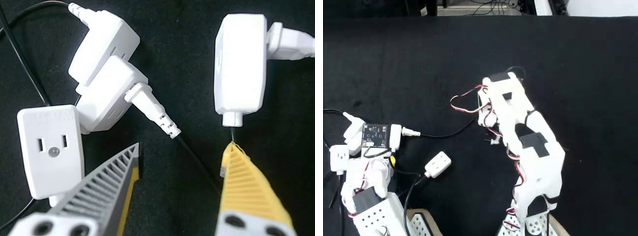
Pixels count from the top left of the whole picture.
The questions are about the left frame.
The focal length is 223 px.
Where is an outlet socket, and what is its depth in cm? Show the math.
Location: (49, 147)
Endpoints: (46, 106), (58, 193)
Apparent size = sqrt((58 - 46)^2 + (193 - 106)^2) = 88 px
Physical size ≈ 4.7 cm
Distance = focal length * physical size / apparent size = 223 * 4.7 / 88 = 11.9 cm
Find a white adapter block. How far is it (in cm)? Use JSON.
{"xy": [241, 64], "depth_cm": 10.6}
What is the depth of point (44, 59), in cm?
19.1
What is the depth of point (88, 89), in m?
0.140
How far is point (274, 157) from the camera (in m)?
0.124
